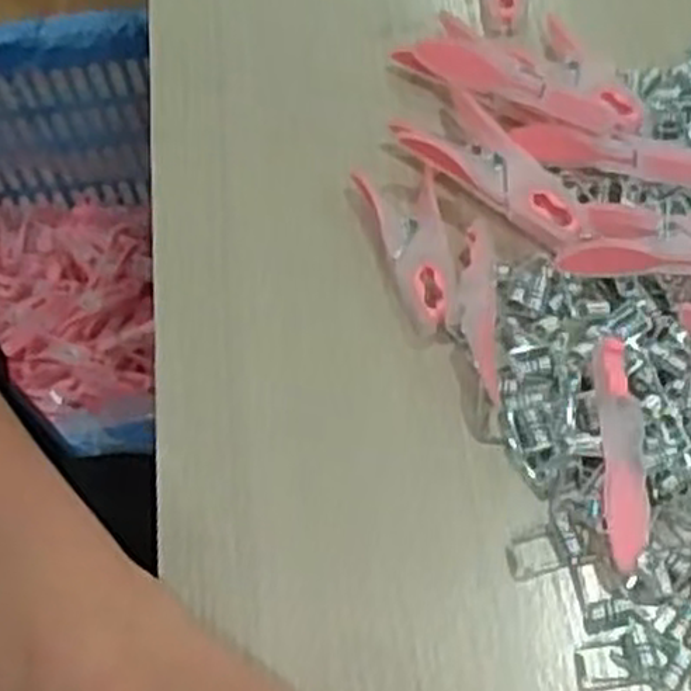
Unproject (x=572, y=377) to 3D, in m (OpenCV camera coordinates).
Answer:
(0.076, 0.011, 0.341)

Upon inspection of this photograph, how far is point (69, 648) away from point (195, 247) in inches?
6.71

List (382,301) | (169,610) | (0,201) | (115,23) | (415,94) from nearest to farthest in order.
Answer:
(169,610)
(382,301)
(415,94)
(115,23)
(0,201)

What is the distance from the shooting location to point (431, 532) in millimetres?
330

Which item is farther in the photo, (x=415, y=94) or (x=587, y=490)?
(x=415, y=94)

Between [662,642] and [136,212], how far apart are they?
888 mm

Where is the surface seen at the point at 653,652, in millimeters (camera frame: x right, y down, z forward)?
(91, 91, 298)

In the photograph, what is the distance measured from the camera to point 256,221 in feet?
1.344

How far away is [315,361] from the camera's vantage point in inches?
14.66

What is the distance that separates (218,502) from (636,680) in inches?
5.67

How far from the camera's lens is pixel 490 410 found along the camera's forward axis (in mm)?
346

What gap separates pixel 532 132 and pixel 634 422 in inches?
4.79

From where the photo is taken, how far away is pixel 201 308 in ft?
1.281

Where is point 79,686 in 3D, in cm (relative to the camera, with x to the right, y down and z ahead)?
(-6.7, 8.6, 27.0)

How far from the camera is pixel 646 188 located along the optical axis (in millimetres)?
378

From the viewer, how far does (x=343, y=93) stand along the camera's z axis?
0.436 metres

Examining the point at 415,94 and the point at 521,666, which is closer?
the point at 521,666

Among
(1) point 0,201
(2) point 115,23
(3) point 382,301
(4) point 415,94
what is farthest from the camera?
(1) point 0,201

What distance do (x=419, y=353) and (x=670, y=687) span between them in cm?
13.9

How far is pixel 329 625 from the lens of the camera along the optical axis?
1.039 feet

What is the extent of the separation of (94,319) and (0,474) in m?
0.708

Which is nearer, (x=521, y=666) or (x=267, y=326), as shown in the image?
(x=521, y=666)

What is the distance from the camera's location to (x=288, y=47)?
1.500ft
